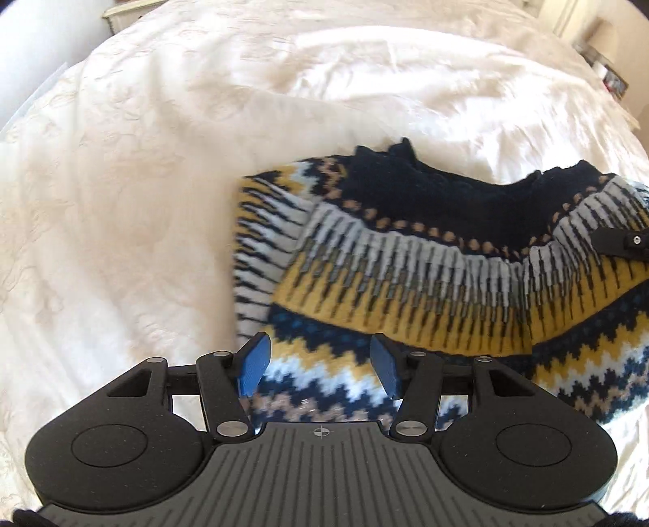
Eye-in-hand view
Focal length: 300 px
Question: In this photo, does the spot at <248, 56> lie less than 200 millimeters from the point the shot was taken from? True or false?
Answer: False

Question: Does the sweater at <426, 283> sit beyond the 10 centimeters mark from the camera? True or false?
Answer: True

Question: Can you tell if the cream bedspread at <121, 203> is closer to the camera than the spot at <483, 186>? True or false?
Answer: True

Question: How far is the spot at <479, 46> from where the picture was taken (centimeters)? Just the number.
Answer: 47.5

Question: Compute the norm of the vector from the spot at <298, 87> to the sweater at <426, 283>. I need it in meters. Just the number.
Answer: 0.261

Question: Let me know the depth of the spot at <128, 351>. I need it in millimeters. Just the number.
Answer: 186

